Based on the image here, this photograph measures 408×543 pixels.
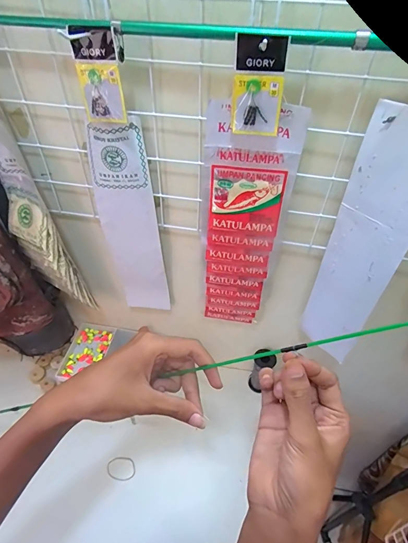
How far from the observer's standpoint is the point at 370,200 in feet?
1.389

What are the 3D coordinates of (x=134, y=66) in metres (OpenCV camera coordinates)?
(-0.080, -0.236, 0.388)

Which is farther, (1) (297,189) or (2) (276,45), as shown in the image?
(1) (297,189)

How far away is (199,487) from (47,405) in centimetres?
49.7

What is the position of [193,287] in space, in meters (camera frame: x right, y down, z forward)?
(-0.020, 0.032, 0.671)

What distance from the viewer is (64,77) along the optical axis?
417 millimetres

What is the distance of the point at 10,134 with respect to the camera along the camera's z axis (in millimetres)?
471

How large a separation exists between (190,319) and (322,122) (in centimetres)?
45.9

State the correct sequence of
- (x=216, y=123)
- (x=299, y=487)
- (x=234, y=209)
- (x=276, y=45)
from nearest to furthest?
(x=299, y=487)
(x=276, y=45)
(x=216, y=123)
(x=234, y=209)

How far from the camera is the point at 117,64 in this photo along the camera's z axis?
0.364 metres

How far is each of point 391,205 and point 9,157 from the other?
53.4cm

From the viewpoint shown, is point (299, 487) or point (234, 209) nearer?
point (299, 487)

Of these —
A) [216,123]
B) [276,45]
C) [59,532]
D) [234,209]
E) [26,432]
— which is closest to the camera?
[26,432]

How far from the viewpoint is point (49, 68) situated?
0.413 meters

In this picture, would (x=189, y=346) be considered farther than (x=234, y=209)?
No

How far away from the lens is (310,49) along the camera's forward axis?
0.348 meters

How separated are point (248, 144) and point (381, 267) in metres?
0.243

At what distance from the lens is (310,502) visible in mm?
246

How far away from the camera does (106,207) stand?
0.530 m

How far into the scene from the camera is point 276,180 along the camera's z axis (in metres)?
0.443

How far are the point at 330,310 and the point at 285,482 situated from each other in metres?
0.367

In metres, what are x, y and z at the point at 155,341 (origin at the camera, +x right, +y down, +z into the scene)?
(-0.044, 0.063, 0.307)

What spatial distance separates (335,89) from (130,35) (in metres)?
0.234
